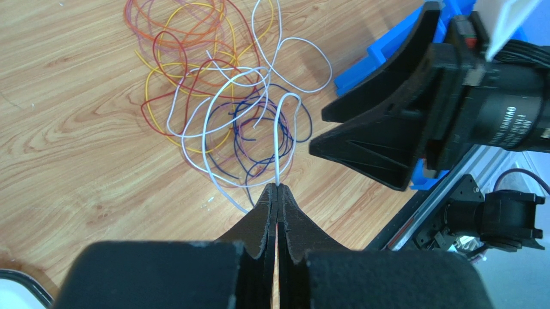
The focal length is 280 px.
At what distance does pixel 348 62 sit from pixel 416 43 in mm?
292

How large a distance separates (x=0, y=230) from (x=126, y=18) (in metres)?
0.272

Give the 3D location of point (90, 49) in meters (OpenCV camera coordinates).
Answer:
(-0.225, -0.128, 0.328)

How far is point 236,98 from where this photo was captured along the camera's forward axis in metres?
0.390

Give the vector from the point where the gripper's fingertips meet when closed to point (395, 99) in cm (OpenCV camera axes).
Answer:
(7.4, -5.5, 2.5)

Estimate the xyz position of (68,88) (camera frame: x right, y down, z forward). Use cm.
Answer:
(-24.0, -7.8, 31.6)

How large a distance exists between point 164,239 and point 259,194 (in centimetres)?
13.3

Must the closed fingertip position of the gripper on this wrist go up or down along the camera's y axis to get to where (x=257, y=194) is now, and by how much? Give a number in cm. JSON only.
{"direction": "down", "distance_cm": 3.3}

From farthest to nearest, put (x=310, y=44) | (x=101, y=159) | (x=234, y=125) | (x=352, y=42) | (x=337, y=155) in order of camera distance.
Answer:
(x=352, y=42) → (x=310, y=44) → (x=234, y=125) → (x=101, y=159) → (x=337, y=155)

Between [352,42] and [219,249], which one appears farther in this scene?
[352,42]

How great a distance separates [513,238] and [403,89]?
37.8 cm

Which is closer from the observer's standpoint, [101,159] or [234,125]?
[101,159]

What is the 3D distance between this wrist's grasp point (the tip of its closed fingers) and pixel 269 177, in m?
0.250

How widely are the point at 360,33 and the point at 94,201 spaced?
482 millimetres

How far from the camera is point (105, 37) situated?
13.23 inches

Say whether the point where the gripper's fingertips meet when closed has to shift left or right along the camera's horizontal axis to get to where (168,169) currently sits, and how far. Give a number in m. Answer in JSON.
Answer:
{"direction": "left", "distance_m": 0.137}

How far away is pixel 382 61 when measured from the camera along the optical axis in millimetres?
357

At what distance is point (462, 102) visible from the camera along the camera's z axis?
15.2 centimetres

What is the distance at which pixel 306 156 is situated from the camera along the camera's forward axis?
426 millimetres

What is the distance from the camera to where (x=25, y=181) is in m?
0.292

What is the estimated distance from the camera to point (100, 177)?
31.8 cm

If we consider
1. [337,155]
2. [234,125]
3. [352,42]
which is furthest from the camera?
[352,42]

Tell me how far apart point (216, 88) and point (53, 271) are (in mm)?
280

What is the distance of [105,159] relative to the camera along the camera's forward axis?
0.322 m

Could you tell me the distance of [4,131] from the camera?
28.9 cm

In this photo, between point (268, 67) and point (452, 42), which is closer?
point (452, 42)

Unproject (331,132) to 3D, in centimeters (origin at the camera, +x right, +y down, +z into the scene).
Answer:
(4.0, -1.9, 21.2)
